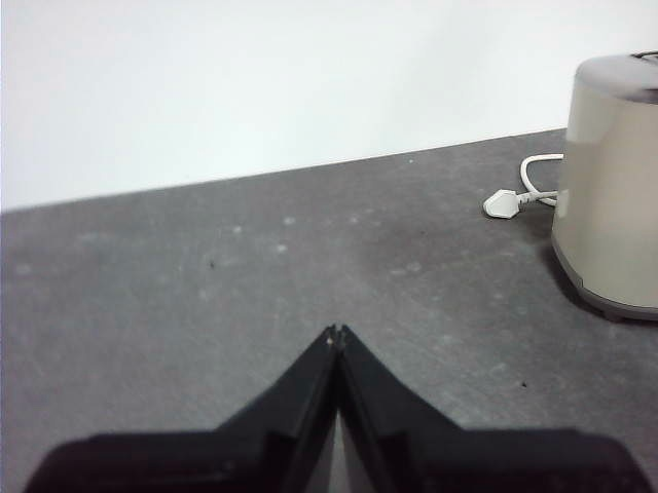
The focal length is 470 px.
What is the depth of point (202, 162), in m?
0.695
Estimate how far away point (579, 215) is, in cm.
37.0
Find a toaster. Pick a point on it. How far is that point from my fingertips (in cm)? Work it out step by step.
Where the fingertips would meet: pixel (340, 359), depth ≈ 12.3 cm
Toaster: pixel (604, 235), depth ≈ 34.0 cm
Ahead = object depth − fingertip depth = 34.0 − 12.3 = 21.7 cm
Right of the fingertips ≈ 19.2 cm
Down from the fingertips ≈ -3.8 cm
Total distance = √(ahead² + right² + down²) = √(21.7² + 19.2² + (-3.8)²) = 29.2 cm
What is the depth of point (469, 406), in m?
0.305
